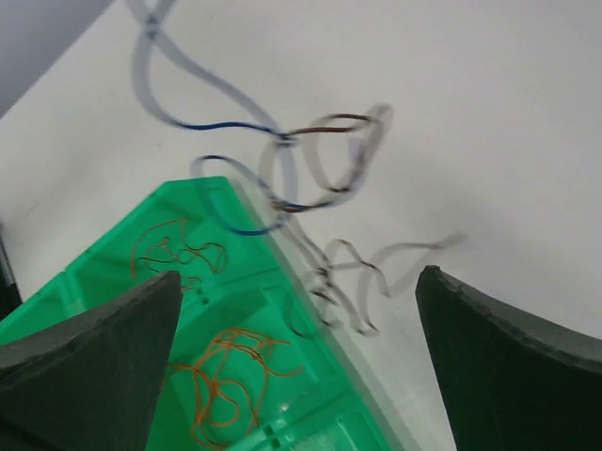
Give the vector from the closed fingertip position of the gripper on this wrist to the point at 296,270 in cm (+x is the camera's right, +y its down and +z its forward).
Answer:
(-0.3, 2.5, 24.9)

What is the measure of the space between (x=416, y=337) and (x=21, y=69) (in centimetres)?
74.1

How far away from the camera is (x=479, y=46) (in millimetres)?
392

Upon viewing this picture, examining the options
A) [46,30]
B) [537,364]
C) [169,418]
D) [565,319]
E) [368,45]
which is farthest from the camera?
[46,30]

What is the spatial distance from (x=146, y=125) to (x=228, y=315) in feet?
0.989

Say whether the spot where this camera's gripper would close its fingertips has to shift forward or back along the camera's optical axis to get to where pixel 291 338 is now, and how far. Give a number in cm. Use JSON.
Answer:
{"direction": "forward", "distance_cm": 18.6}

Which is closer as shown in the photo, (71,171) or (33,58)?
(71,171)

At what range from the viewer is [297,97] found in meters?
0.454

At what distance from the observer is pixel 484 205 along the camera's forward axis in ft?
1.149

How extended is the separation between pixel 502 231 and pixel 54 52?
0.736 m

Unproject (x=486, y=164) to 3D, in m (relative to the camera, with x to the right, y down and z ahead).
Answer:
(0.165, -0.054, 0.359)

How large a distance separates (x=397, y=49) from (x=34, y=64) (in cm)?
60.5

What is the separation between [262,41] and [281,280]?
304mm

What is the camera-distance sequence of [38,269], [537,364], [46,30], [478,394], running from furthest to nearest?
[46,30] > [38,269] > [478,394] > [537,364]

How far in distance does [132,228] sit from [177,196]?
2.13 inches

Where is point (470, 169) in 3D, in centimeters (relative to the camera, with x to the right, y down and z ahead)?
(15.2, -5.0, 36.3)

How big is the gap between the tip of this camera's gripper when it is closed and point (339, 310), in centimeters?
23.3

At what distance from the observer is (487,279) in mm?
334

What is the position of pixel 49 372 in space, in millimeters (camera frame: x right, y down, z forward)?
(-45, 26, 72)

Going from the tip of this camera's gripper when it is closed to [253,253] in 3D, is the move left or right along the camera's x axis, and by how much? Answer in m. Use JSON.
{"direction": "left", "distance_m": 0.043}

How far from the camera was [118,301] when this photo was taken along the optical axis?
11.1 centimetres

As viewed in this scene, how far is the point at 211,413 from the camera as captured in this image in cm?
38.6

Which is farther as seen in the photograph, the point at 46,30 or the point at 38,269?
the point at 46,30

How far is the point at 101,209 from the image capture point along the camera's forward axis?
0.521 metres

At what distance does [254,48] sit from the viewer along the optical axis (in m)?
0.497

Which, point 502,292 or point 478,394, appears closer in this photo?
point 478,394

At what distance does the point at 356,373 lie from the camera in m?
0.352
